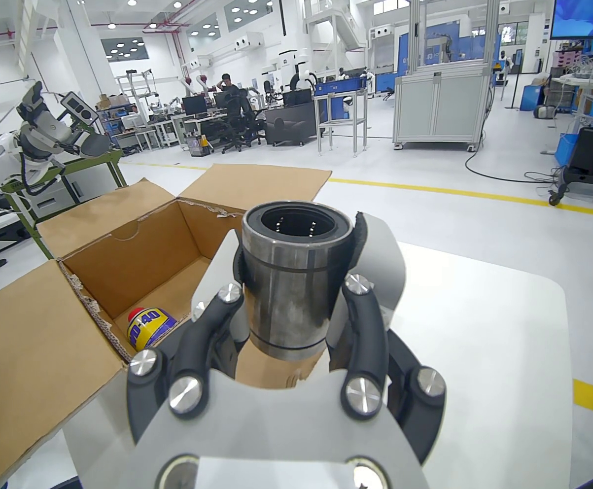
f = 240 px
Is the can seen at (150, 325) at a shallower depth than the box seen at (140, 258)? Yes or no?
Yes

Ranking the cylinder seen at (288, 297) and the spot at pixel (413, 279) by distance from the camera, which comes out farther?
The spot at pixel (413, 279) is further away.

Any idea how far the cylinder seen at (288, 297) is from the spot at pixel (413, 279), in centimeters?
approx 37.8cm

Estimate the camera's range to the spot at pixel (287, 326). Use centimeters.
10.8cm or so.

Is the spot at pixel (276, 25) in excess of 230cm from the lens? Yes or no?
Yes

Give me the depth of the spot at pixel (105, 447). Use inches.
It's roughly 10.5in from the lens.

